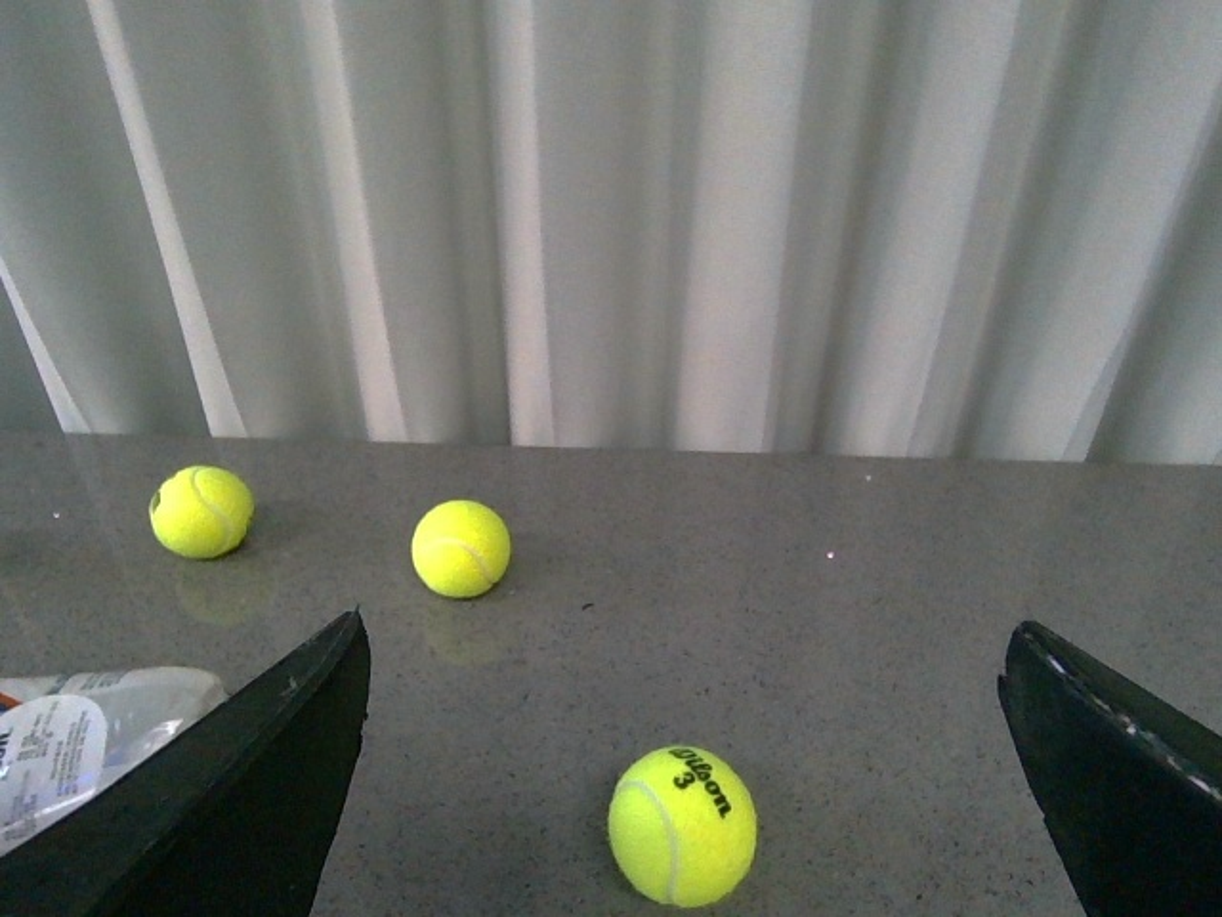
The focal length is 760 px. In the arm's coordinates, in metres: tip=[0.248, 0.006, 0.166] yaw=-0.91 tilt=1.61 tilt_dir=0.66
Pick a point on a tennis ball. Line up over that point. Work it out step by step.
Tennis ball: pixel (680, 822)
Where the gripper would land: below the picture
Gap right in the picture ≈ 0.017 m
Gap up in the picture ≈ 0.134 m
Picture right, in the arm's axes = (cos(yaw), sin(yaw)) = (cos(-0.91), sin(-0.91)) = (0.614, -0.790)
Picture up, in the arm's axes = (-sin(yaw), cos(yaw)) = (0.790, 0.614)
Move = gap right · picture right + gap up · picture up = 0.017 · (0.614, -0.790) + 0.134 · (0.790, 0.614) = (0.116, 0.069) m
Goal = tip + move = (0.248, 0.006) + (0.116, 0.069) = (0.364, 0.075) m
Distance to move = √(0.116² + 0.069²) = 0.135 m
Lined up before moving (within 0.02 m)? 0.135 ≥ 0.02, so no
